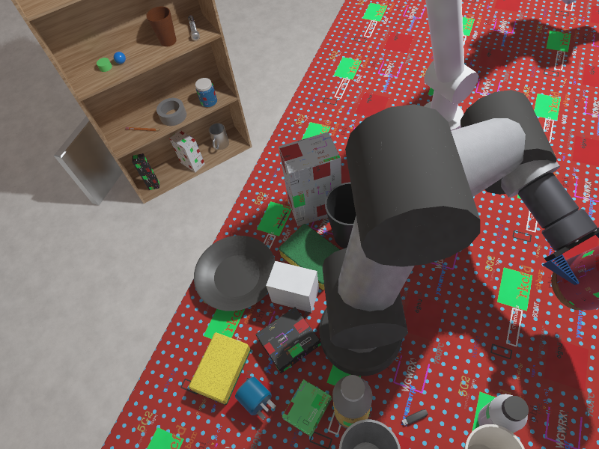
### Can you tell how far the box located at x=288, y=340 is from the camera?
76.8 cm

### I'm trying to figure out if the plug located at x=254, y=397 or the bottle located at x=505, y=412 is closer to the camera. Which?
The bottle

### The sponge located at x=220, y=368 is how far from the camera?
75.2 cm

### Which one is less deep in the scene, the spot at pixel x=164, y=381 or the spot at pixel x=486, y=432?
The spot at pixel x=486, y=432

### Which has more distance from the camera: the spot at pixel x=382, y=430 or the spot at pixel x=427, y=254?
The spot at pixel x=382, y=430

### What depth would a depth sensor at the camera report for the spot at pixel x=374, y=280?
52.1 cm

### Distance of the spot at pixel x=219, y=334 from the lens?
78.3 cm

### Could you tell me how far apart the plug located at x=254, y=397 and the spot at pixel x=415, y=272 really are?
35.2 cm

